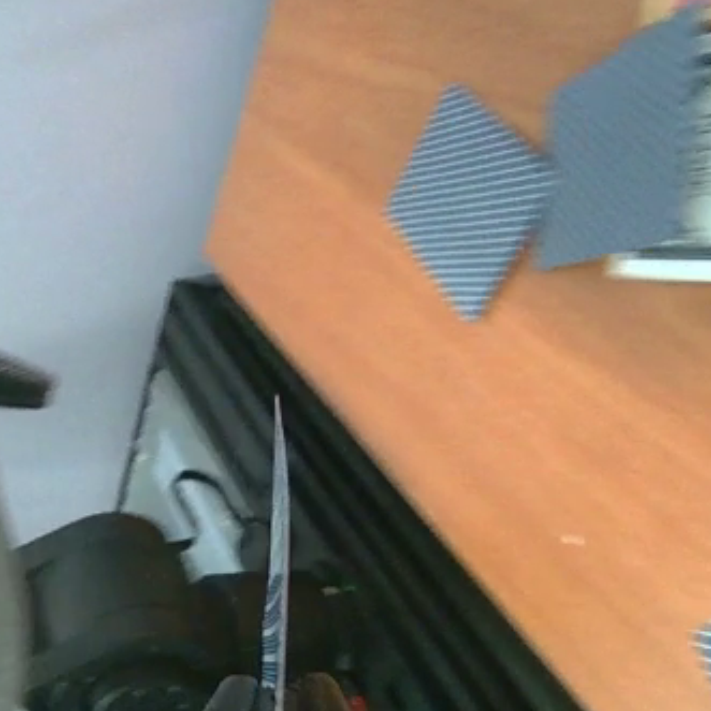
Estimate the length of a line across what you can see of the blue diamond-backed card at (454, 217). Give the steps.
Real size ~ 6.1 cm
Opposite edges: (425, 267), (507, 128)
Apparent size = sqrt((507 - 425)**2 + (267 - 128)**2) = 161 px
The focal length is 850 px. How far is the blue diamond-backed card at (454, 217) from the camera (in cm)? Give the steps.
Depth = focal length * real size / apparent size = 850 * 6.1 / 161 = 32.2 cm
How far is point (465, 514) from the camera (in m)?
0.32
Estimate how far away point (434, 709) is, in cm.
32.6
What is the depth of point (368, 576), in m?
0.37
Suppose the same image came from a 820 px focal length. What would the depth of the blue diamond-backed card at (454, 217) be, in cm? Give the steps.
Depth = focal length * real size / apparent size = 820 * 6.1 / 161 = 31.1 cm
